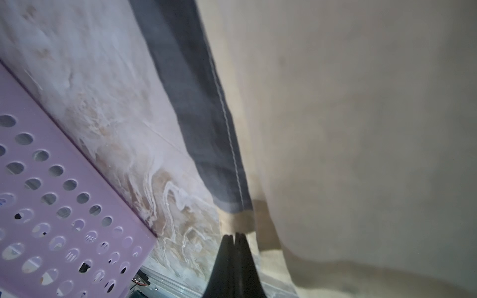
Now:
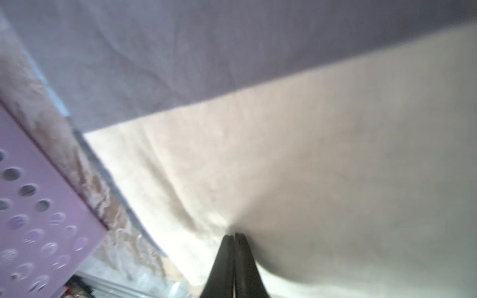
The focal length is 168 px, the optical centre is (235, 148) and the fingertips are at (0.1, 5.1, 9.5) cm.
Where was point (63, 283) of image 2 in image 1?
[131, 279]
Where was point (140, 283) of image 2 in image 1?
[185, 280]
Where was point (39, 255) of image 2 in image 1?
[108, 262]
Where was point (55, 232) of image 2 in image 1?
[117, 243]
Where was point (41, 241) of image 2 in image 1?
[108, 251]
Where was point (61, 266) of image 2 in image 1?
[125, 270]
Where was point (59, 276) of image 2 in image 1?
[124, 277]
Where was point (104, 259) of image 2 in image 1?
[155, 257]
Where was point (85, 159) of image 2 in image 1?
[134, 183]
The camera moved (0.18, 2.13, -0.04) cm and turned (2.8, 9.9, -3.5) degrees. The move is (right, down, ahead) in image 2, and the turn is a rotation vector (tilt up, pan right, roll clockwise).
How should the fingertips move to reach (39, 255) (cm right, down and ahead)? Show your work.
In image 1: (108, 262)
Lens distortion: small, but non-square pixels can throw off triangulation
Estimated depth ≈ 13.1 cm
Right of the camera ≈ -15.4 cm
Down from the camera ≈ 7.8 cm
From the fingertips = (right, down, depth) - fingertips = (-15.4, 7.8, 13.1) - (0.1, 5.1, 9.5) = (-15.5, 2.7, 3.6) cm
Would closing now pinch that exact spot? no
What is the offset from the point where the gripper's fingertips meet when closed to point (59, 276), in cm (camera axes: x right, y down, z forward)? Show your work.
In image 1: (124, 277)
Lens distortion: small
Without the rotation = (124, 277) rotated by (-2.8, -9.9, 3.5) degrees = (60, 303)
Parallax in y = 303 - 276 = 27 px
Pixels from centre = 303 - 148 = 155 px
Depth = (focal length × move down - pixels from centre × move ahead) / parallax = (168 × 2.13 - 155 × (-0.04)) / 27 = (357.84 - (-6.2)) / 27 = 364.04 / 27 = 13.5 cm
Right of the camera ≈ -14.2 cm
Down from the camera ≈ 9.7 cm
From the fingertips = (right, down, depth) - fingertips = (-14.2, 9.7, 13.5) - (0.1, 5.1, 9.5) = (-14.3, 4.6, 4.0) cm
Would closing now pinch that exact spot? no
